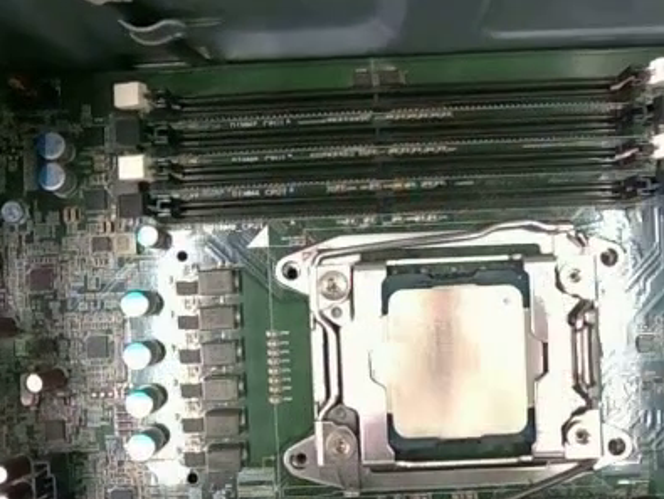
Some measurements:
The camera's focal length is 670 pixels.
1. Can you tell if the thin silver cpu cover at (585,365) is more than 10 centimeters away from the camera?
Yes.
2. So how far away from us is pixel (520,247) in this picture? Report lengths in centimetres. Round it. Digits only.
19
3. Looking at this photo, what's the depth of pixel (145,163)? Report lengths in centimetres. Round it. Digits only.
18
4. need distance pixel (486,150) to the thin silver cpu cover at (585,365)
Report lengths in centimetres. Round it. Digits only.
7
